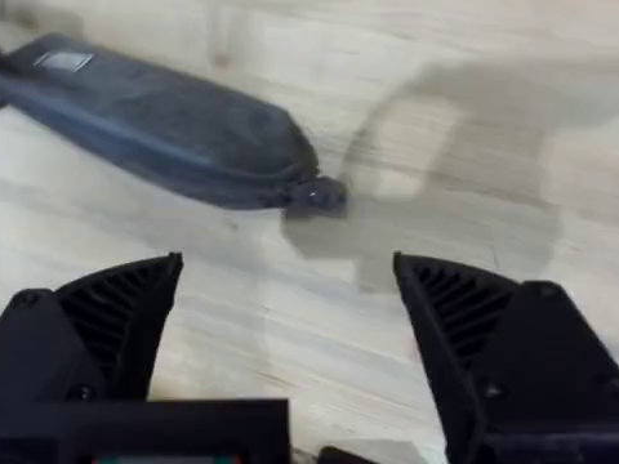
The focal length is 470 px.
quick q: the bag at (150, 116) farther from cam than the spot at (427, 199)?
No

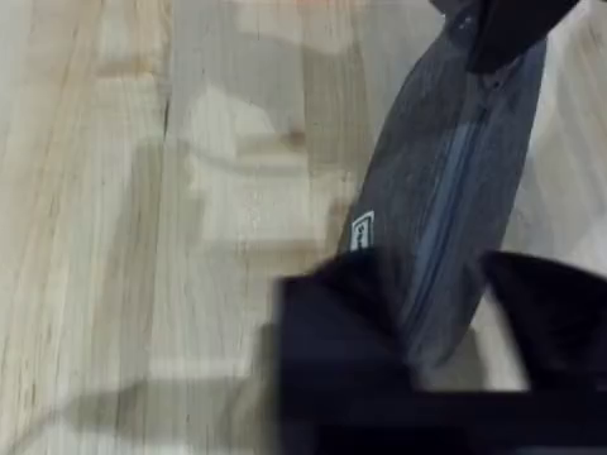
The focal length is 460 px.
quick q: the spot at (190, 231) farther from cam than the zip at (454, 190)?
Yes

